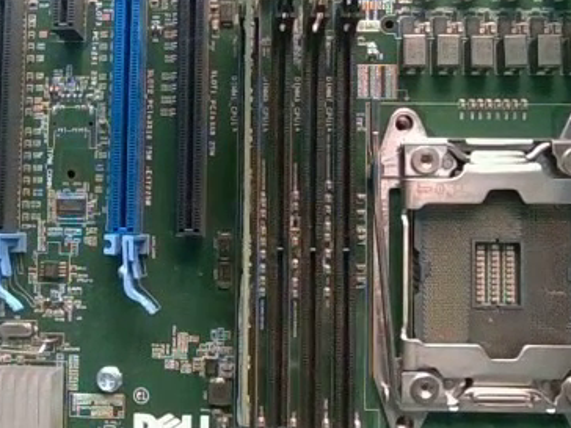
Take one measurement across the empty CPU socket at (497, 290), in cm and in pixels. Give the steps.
True span ≈ 8.4 cm
Edge pixels: (496, 412), (499, 141)
Apparent span = √((499 − 496)² + (412 − 141)²) = 271 px
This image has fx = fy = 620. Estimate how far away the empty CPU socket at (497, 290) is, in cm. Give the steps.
Distance from the camera = focal length × true span ÷ apparent span = 620 × 8.4 ÷ 271 = 19.2 cm
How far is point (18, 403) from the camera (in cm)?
19.2
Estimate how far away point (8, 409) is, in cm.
19.1
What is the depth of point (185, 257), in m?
0.200
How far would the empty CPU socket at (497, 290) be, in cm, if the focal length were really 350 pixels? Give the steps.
Distance from the camera = focal length × true span ÷ apparent span = 350 × 8.4 ÷ 271 = 10.8 cm
